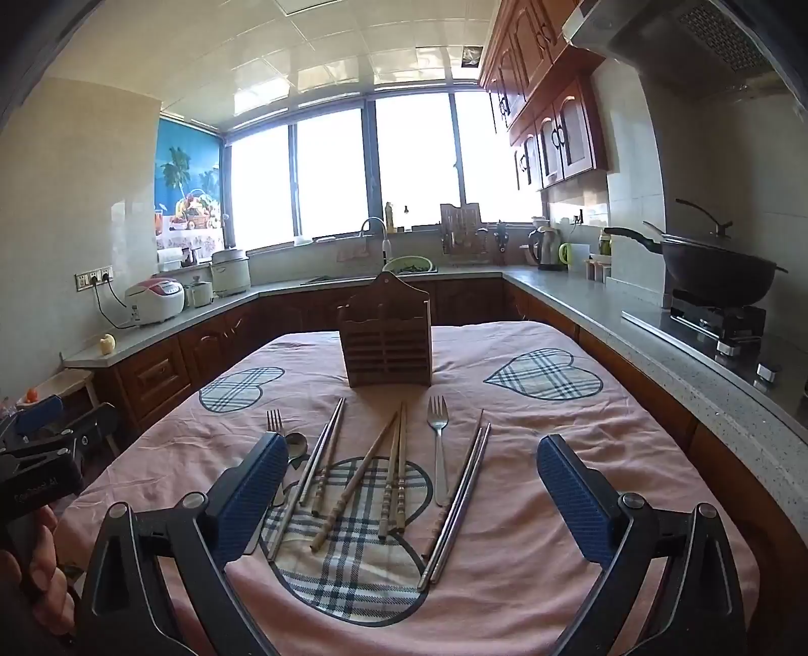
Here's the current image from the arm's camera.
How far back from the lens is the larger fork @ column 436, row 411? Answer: 42.0 centimetres
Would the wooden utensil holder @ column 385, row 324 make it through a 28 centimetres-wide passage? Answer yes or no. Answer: yes
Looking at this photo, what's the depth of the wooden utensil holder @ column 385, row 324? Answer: 48.1 centimetres
